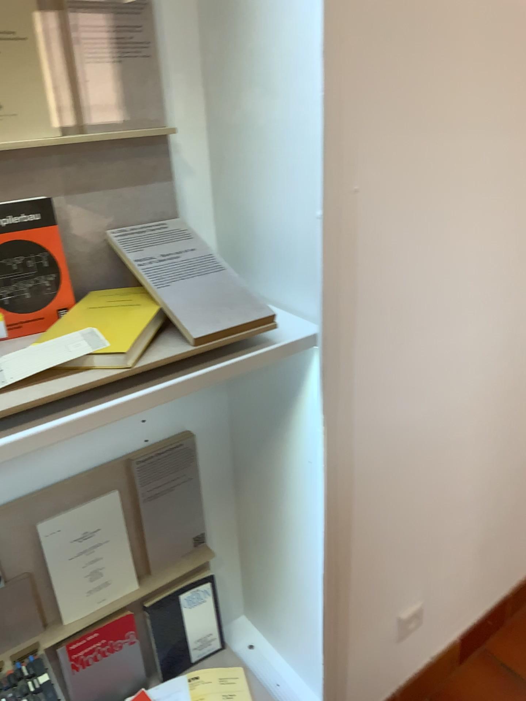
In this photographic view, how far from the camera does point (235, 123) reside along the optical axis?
40.7 inches

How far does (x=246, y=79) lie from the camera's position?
98 centimetres

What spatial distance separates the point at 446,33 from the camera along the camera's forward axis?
91 centimetres

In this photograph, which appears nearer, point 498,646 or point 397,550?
point 397,550

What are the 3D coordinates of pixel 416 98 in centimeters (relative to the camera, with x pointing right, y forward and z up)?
(24, 91, 38)

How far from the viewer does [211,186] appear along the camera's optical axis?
3.72ft

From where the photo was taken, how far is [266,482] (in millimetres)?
1316

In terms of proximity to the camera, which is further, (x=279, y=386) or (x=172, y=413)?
(x=172, y=413)

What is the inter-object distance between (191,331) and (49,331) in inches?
9.1

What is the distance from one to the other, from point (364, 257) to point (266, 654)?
3.57ft

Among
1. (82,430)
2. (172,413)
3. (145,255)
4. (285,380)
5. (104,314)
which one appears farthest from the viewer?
(172,413)

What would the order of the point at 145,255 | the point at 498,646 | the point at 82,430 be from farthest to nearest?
the point at 498,646 → the point at 145,255 → the point at 82,430

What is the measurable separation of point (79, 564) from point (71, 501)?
15 cm

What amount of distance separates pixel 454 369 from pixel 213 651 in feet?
3.19

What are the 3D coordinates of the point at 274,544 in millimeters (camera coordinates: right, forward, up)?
(28, 1370, -475)

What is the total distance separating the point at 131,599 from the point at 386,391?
2.45ft

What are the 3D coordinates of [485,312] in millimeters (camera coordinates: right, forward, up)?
(440, 1151, 61)

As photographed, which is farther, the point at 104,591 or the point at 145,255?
the point at 104,591

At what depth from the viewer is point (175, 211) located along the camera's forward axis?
1133mm

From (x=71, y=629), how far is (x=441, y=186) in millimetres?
1135

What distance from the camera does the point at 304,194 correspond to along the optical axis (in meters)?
0.94

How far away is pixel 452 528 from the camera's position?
1.40 metres

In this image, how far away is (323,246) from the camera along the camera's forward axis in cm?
88
